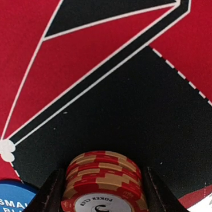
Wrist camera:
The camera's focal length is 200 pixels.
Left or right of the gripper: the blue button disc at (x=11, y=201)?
left
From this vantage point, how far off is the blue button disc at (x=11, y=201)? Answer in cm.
9.7
